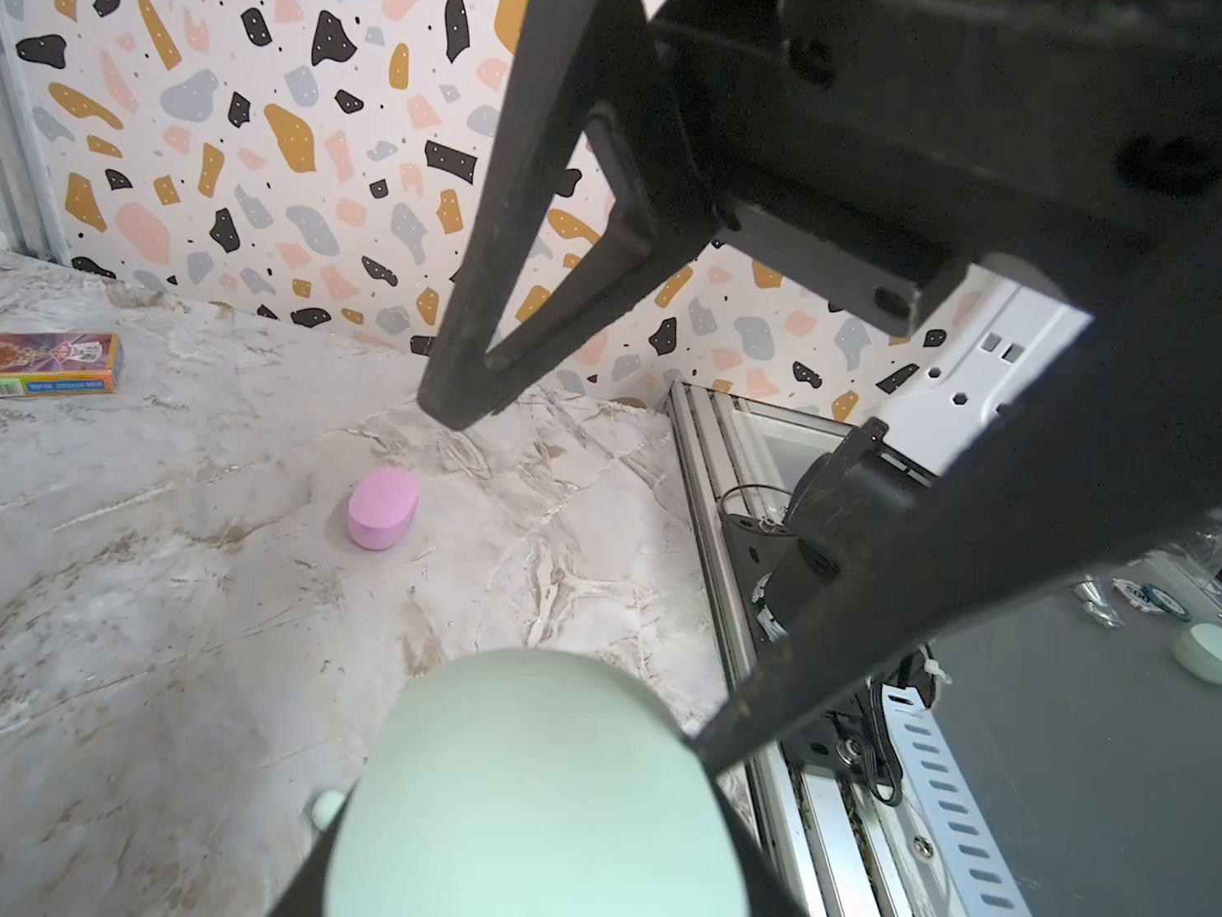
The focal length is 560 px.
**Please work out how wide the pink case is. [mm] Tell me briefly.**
About 43 millimetres.

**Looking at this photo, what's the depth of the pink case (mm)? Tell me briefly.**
Around 380 millimetres.

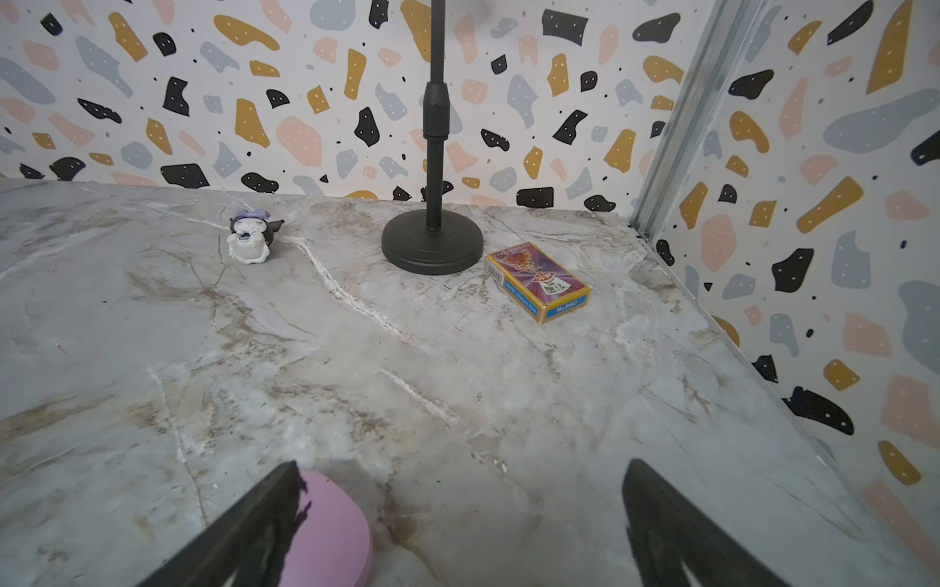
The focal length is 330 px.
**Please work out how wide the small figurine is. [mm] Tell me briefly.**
About 41 millimetres.

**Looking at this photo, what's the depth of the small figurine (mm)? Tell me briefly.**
Around 309 millimetres.

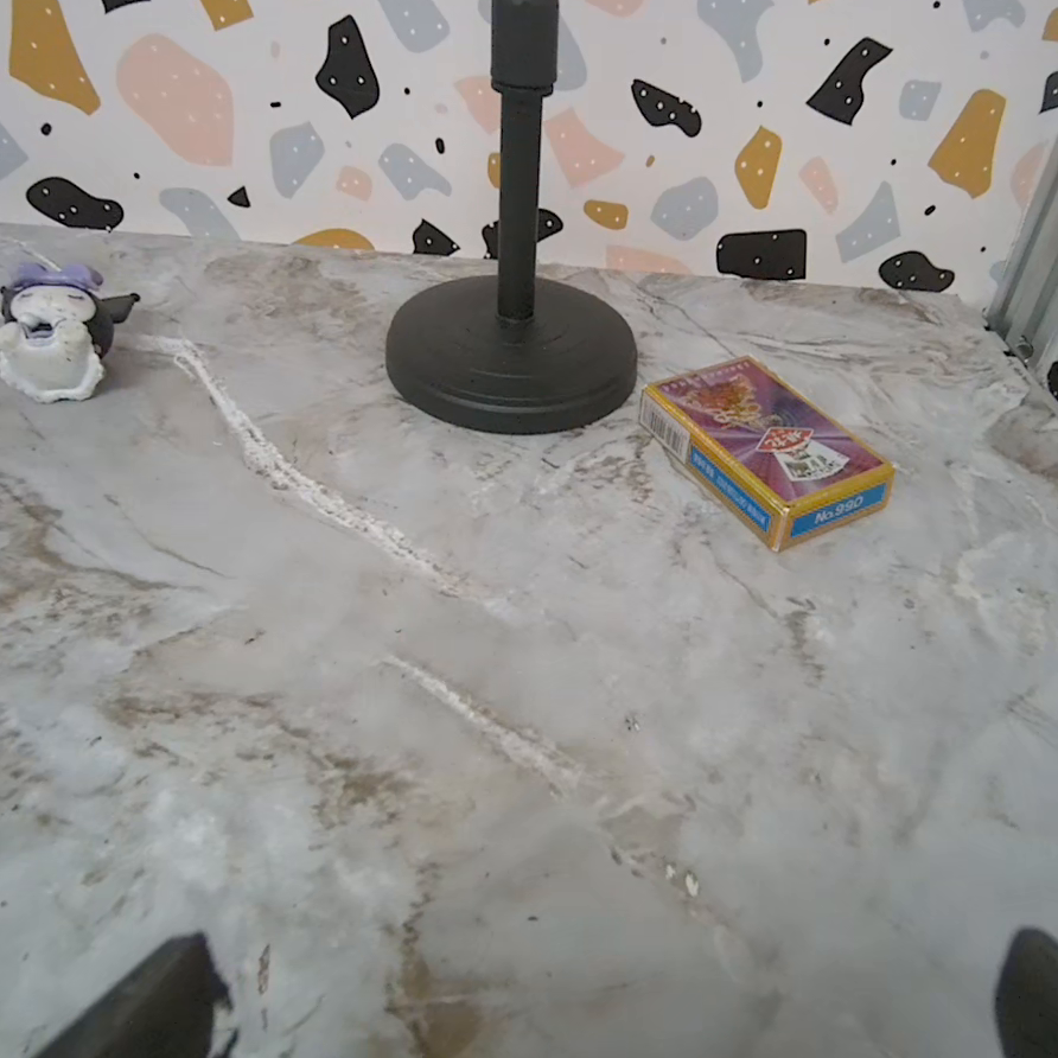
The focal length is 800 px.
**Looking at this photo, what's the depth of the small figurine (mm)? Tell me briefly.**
Around 298 millimetres.

